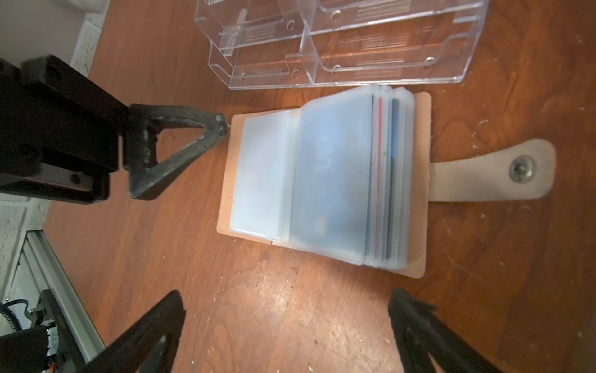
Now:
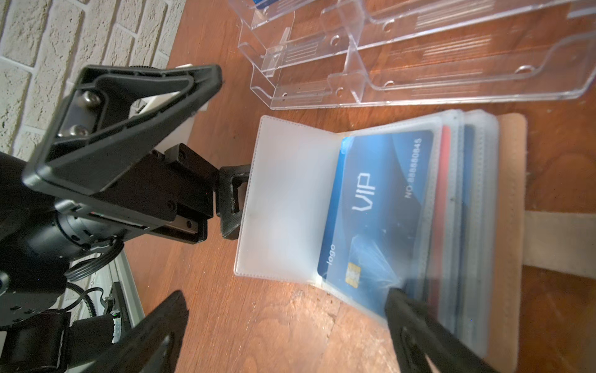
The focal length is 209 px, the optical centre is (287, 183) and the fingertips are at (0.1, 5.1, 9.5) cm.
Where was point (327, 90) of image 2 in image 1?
[284, 71]
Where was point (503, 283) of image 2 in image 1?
[417, 215]
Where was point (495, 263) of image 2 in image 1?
[412, 203]
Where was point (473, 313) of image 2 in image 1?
[398, 237]
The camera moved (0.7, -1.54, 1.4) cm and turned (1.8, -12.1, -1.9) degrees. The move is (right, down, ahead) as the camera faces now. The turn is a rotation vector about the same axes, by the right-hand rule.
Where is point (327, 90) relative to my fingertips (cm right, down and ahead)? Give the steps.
Match in image 1: (284, 71)
Lens distortion: small, but non-square pixels can throw off triangulation
Depth ~ 16.7 cm
Right of the camera ~ 3.2 cm
Down from the camera ~ -6.9 cm
Offset = (right, down, depth) - fingertips = (3.2, -6.9, 16.7) - (0.1, 5.1, 9.5) = (3.1, -12.0, 7.2) cm
Would closing now pinch that exact spot? no
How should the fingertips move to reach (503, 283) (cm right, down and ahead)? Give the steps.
Match in image 1: (417, 215)
Lens distortion: small, but non-square pixels can throw off triangulation
Depth ~ 9.0 cm
Right of the camera ~ 9.3 cm
Down from the camera ~ 4.0 cm
Offset = (right, down, depth) - fingertips = (9.3, 4.0, 9.0) - (0.1, 5.1, 9.5) = (9.2, -1.1, -0.5) cm
Would closing now pinch that exact spot? no
